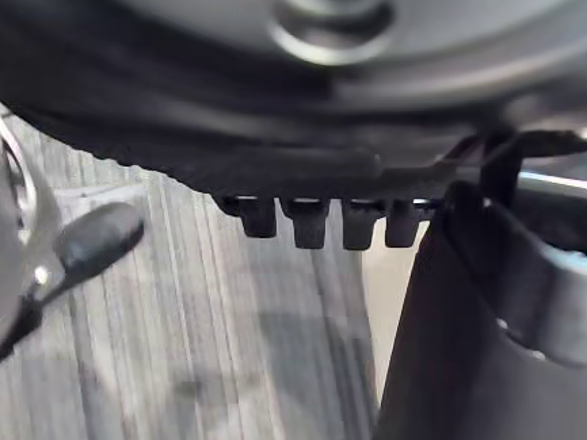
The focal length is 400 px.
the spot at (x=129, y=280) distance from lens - 57.7 centimetres
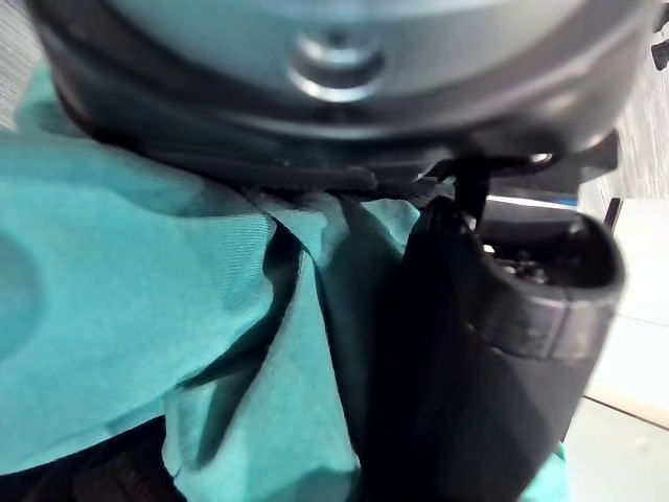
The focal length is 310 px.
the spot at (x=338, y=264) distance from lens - 6.8 centimetres
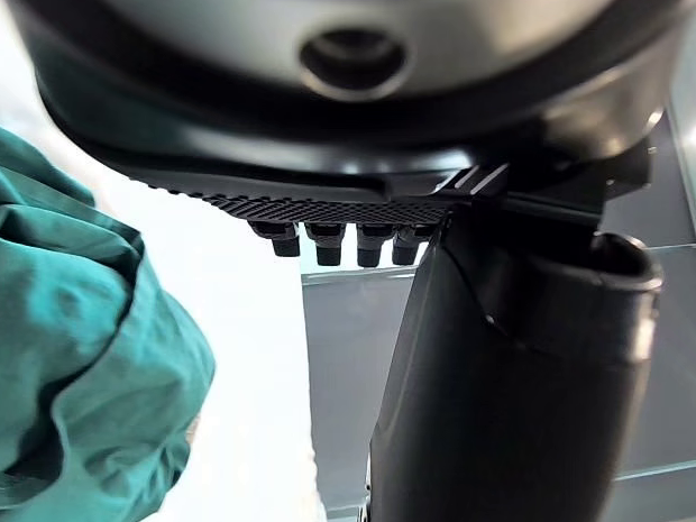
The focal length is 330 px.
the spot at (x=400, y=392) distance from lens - 6.5 centimetres
